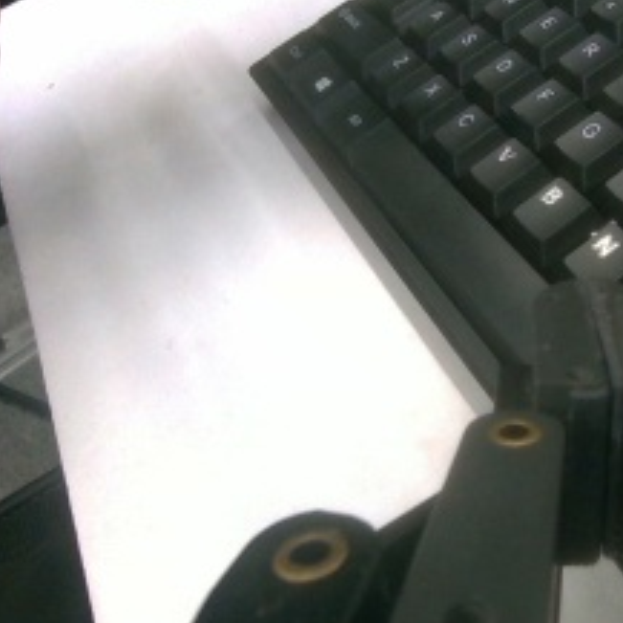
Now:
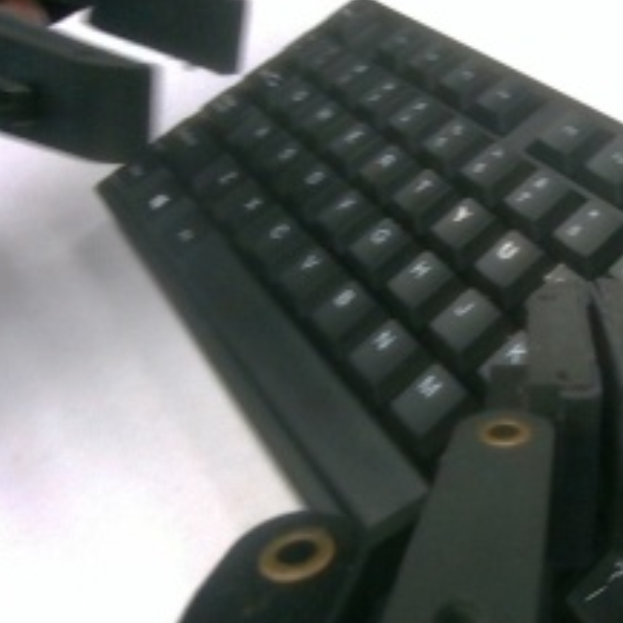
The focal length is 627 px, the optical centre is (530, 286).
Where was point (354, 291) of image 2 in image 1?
[561, 189]
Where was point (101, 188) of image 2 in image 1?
[258, 69]
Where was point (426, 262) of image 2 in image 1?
out of view
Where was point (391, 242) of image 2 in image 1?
[605, 138]
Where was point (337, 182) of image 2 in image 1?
[531, 71]
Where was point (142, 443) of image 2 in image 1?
[304, 340]
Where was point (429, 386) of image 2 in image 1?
out of view
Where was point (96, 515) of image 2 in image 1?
[257, 410]
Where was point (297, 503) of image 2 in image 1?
[483, 422]
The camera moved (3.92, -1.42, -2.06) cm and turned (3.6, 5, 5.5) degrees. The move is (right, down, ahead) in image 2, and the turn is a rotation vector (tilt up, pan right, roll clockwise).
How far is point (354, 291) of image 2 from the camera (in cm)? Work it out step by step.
In image 1: (561, 189)
Lens distortion: small
Corrected for the turn = (561, 189) rotated by (-3.6, -5, -5.5) degrees = (499, 229)
Disparity in x = 499 − 354 = 145 px
Pixels from centre = 499 − 530 = -31 px
Depth = (focal length × move right − pixels from centre × move ahead) ÷ disparity = (627 × 3.92 − (-31) × (-2.06)) ÷ 145 = (2457.84 − 63.86) ÷ 145 = 2393.98 ÷ 145 = 16.5 cm
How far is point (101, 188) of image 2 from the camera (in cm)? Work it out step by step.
In image 1: (258, 69)
Lens distortion: small
Corrected for the turn = (258, 69) rotated by (-3.6, -5, -5.5) degrees = (178, 134)
Disparity in x = 178 − 101 = 77 px
Pixels from centre = 178 − 530 = -352 px
Depth = (focal length × move right − pixels from centre × move ahead) ÷ disparity = (627 × 3.92 − (-352) × (-2.06)) ÷ 77 = (2457.84 − 725.12) ÷ 77 = 1732.72 ÷ 77 = 22.5 cm
